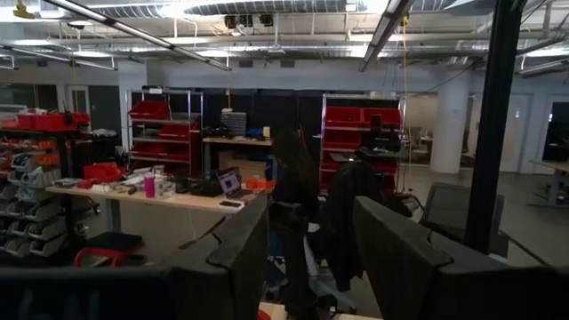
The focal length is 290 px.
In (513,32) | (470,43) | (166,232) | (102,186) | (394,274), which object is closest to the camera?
(394,274)

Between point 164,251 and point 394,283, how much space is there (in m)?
3.21

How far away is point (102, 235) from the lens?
2566 mm

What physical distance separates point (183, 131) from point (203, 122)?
0.36 metres

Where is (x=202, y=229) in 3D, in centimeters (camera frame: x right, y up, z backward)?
(-100.1, -79.8, -342.7)

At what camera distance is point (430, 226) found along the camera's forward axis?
2028 mm

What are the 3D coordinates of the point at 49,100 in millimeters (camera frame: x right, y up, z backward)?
(-4170, 1107, -5010)

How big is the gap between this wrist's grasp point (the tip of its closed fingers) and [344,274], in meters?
2.04

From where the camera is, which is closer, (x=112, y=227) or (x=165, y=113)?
(x=112, y=227)

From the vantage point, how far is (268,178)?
4.38 metres

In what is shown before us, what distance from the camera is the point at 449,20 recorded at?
3.89 metres

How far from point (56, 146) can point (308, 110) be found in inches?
127.01

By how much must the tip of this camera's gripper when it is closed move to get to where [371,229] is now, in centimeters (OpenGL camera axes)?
(1.6, -0.2, 2.1)

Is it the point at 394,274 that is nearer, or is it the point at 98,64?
the point at 394,274

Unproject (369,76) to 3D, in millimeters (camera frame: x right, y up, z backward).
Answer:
(1436, 1500, -4955)

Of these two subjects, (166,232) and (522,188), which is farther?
(522,188)

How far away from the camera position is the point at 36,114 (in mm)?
2221

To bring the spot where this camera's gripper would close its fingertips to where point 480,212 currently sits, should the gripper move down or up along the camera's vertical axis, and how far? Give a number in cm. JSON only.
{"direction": "down", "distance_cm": 8.7}

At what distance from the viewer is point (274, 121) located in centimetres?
469.2

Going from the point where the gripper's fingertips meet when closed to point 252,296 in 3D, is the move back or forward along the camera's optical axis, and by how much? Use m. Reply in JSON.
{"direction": "back", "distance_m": 0.032}

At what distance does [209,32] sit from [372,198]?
12.140 feet

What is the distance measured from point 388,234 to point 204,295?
53mm

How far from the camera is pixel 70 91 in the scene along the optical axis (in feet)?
16.49

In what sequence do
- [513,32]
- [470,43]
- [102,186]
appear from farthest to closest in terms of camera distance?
[470,43] > [102,186] > [513,32]

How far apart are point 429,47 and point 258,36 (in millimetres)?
2630

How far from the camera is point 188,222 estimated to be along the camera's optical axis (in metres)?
3.59

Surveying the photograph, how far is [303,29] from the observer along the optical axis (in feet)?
14.09
